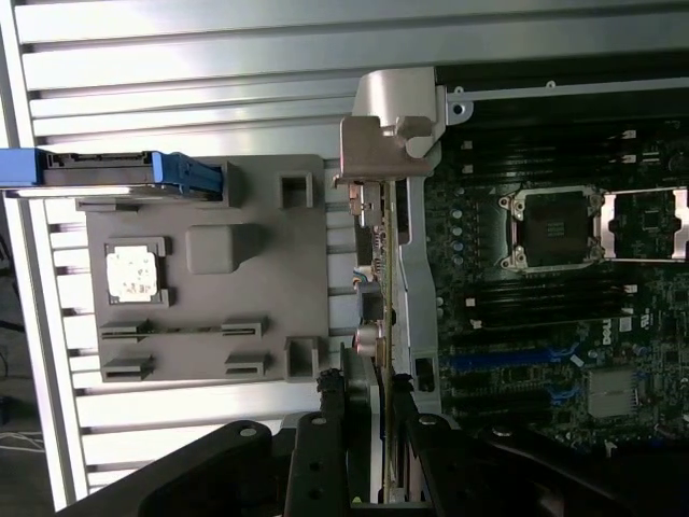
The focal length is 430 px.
What distance is there between the spot at (156, 472) and the spot at (652, 345), in inches? Format: JSON

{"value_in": 18.0}

I'd like to know the distance between the spot at (618, 235) and the spot at (467, 27). I need it in inches. Format: JSON

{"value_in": 9.2}

Please report the distance between the lens and the spot at (636, 354). I need it in inches. Format: JSON

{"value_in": 15.7}

Depth estimate for the spot at (618, 235), please. I need it in inches. Format: JSON

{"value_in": 15.1}

